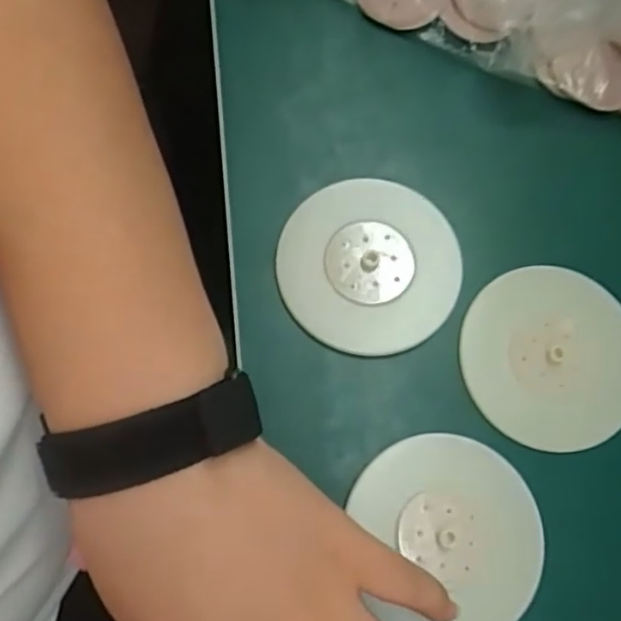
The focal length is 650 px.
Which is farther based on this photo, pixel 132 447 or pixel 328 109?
pixel 328 109

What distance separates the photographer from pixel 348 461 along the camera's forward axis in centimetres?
29.0

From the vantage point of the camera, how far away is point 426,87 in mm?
334

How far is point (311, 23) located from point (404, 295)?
15.2 centimetres

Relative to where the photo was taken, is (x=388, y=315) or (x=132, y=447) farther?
(x=388, y=315)

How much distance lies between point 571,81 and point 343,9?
0.124 meters

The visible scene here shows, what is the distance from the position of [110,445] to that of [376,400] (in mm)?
131

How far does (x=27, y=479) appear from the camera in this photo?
0.266 m

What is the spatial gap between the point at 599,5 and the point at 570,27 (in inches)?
0.58

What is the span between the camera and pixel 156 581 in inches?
8.01

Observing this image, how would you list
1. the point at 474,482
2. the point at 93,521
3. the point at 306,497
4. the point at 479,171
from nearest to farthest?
1. the point at 93,521
2. the point at 306,497
3. the point at 474,482
4. the point at 479,171

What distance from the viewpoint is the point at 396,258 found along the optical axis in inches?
12.12

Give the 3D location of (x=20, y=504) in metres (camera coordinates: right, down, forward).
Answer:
(-0.117, 0.078, 0.263)

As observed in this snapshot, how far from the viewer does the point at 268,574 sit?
8.25 inches

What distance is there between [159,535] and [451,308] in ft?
0.554

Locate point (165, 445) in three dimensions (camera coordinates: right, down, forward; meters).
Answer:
(-0.045, 0.042, 0.206)

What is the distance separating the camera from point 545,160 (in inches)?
12.97

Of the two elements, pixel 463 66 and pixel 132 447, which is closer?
pixel 132 447

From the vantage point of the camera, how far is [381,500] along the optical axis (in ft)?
0.924

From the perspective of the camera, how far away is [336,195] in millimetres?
317

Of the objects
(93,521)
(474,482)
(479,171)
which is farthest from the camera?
(479,171)

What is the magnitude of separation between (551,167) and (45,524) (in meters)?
0.293

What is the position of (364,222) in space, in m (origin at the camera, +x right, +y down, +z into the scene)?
(0.026, -0.042, 0.312)
